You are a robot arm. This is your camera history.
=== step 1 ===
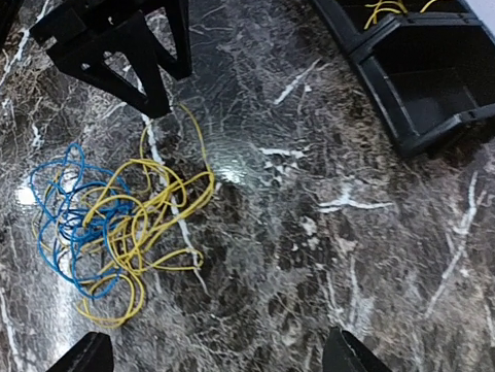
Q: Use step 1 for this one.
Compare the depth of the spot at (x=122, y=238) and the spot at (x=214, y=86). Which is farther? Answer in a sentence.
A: Checking the spot at (x=122, y=238) against the spot at (x=214, y=86), the farther from the camera turns out to be the spot at (x=214, y=86).
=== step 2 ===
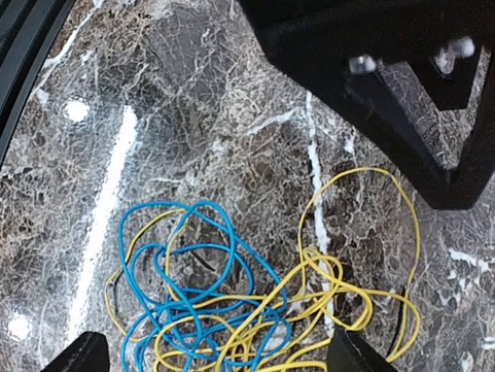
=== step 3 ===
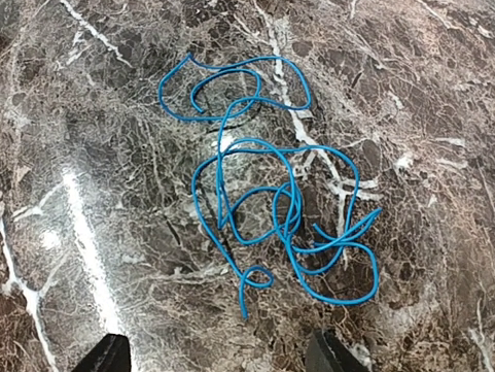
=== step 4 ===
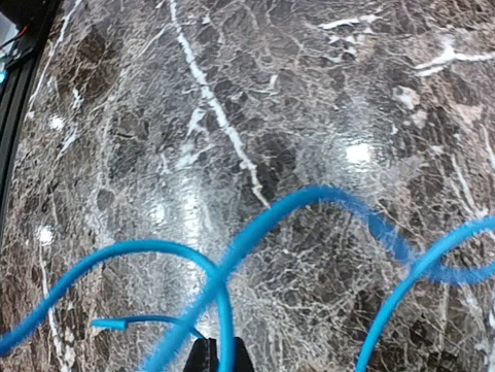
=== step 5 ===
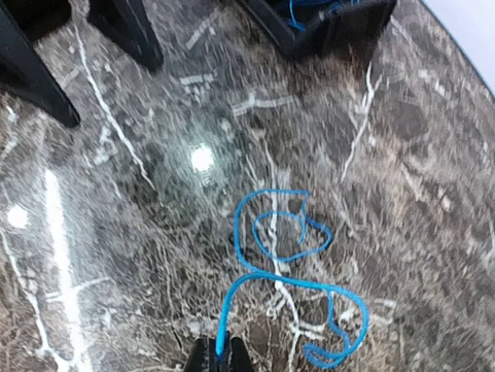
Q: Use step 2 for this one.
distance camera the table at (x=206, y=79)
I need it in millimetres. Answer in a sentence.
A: The table at (x=206, y=79) sits 219 millimetres from the camera.
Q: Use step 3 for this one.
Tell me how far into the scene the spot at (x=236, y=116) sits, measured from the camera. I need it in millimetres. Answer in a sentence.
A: The camera is separated from the spot at (x=236, y=116) by 238 millimetres.
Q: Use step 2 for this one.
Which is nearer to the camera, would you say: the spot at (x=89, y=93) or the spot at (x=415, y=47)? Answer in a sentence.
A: The nearer to the camera, of the spot at (x=89, y=93) and the spot at (x=415, y=47), is the spot at (x=415, y=47).
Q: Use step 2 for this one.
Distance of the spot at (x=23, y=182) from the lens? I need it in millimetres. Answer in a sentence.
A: Seen from the camera, the spot at (x=23, y=182) lies at a depth of 191 millimetres.
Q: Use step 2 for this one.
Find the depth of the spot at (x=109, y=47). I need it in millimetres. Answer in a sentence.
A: The distance from the camera to the spot at (x=109, y=47) is 220 millimetres.
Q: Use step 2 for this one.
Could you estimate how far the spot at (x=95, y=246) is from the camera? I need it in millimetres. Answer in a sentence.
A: The estimated depth of the spot at (x=95, y=246) from the camera is 187 millimetres.
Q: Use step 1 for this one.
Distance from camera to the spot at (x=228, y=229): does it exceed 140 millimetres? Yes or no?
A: Yes
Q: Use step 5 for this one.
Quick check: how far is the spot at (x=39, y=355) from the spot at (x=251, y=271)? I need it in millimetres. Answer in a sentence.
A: The estimated distance from the spot at (x=251, y=271) to the spot at (x=39, y=355) is 220 millimetres.
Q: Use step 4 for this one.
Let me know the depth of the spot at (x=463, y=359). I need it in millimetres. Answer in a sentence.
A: Along the camera's viewing axis, the spot at (x=463, y=359) is 123 millimetres out.
